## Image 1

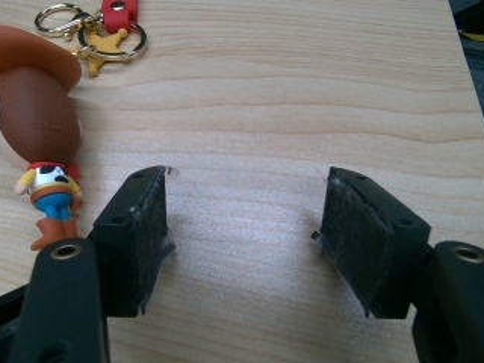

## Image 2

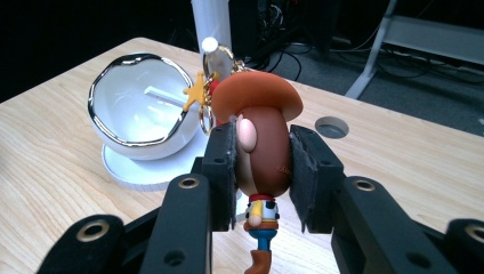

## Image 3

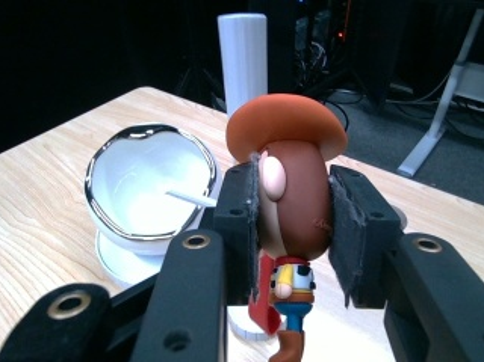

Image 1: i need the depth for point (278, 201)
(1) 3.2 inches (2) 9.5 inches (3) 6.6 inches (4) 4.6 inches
(4) 4.6 inches
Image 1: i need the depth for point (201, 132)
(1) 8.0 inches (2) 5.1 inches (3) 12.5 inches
(2) 5.1 inches
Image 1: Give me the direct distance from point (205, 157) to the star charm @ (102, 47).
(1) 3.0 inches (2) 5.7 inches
(1) 3.0 inches
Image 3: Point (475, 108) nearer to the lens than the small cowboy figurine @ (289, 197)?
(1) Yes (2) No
(2) No
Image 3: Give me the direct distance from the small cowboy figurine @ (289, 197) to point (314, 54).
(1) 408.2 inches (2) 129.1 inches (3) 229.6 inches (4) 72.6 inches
(4) 72.6 inches
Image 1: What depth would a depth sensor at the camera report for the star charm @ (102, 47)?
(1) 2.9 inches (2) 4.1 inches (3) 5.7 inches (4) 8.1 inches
(3) 5.7 inches
